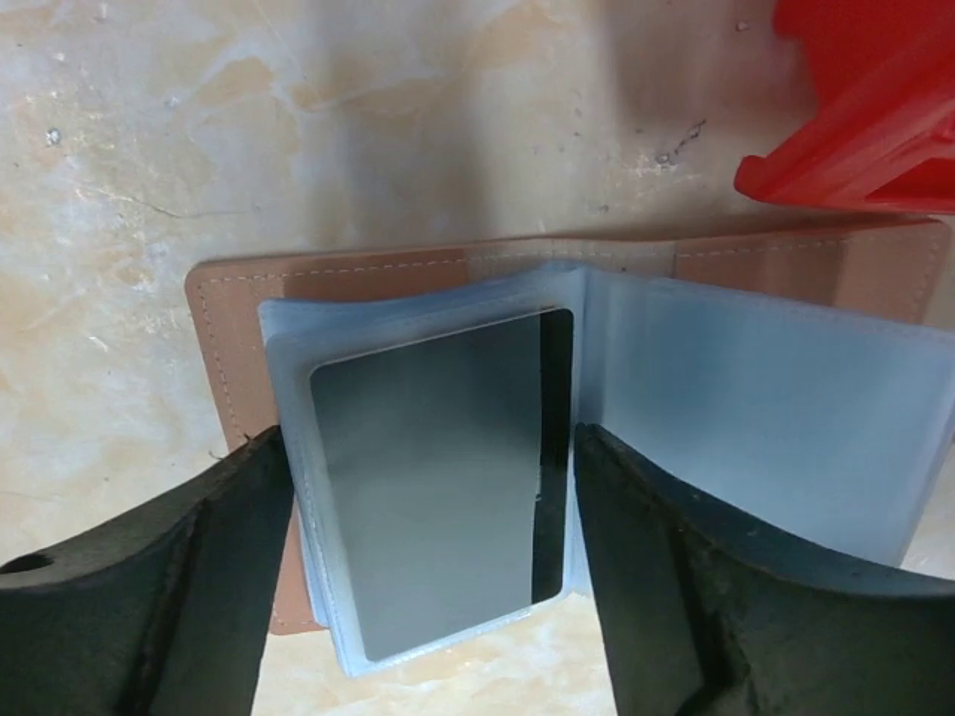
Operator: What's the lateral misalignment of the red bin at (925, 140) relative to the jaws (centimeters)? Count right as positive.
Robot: +6.4
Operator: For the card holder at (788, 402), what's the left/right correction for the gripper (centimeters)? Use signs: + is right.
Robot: +6.5
